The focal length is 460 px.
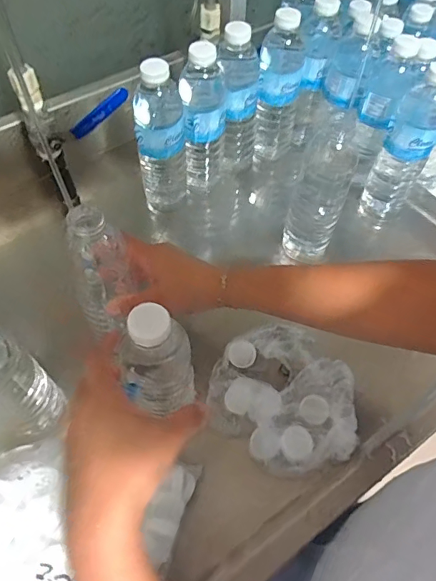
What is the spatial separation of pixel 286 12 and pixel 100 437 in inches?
20.92

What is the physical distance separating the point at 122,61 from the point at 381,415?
0.649m

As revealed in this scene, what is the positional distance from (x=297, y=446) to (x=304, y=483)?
3.8 centimetres

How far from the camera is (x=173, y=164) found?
629mm

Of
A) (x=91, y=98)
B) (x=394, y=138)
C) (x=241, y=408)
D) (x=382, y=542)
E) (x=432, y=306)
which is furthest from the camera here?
(x=91, y=98)

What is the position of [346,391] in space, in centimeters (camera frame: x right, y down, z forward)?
(14.3, 11.3, 51.0)

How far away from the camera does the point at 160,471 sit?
27.8 cm

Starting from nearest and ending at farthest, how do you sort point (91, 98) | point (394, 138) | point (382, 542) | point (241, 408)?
point (382, 542)
point (241, 408)
point (394, 138)
point (91, 98)

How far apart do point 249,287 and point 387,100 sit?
1.064 feet

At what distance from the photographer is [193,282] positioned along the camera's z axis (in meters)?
0.438

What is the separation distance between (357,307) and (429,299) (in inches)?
2.25

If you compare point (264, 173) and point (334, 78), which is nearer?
point (334, 78)

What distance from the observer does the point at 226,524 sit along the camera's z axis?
17.93 inches

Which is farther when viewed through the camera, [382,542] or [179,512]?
[179,512]

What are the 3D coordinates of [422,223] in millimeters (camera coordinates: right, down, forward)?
(289, -94, 644)

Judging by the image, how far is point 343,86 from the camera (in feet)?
1.994

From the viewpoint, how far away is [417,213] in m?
0.648

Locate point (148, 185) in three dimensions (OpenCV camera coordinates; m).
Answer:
(-0.099, -0.149, 0.648)

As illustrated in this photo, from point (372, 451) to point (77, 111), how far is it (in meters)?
0.572

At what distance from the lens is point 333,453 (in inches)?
18.67

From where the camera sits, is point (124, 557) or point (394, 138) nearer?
point (124, 557)

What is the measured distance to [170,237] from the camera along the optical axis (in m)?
0.673

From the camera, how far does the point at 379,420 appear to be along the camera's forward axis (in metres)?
0.523
